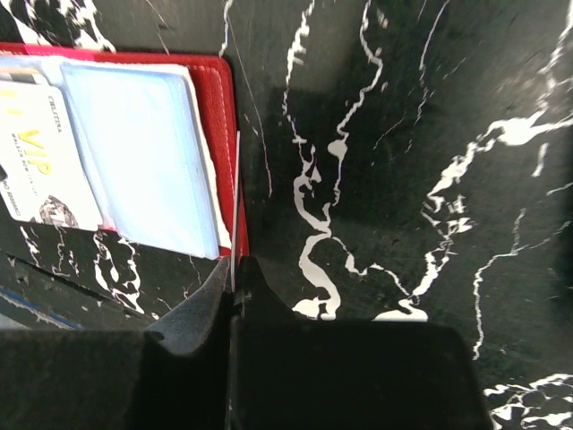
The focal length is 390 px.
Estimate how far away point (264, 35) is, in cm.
12.9
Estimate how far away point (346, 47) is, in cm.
12.2
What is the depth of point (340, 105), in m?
0.133
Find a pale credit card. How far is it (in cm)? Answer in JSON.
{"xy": [15, 111], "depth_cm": 18.2}
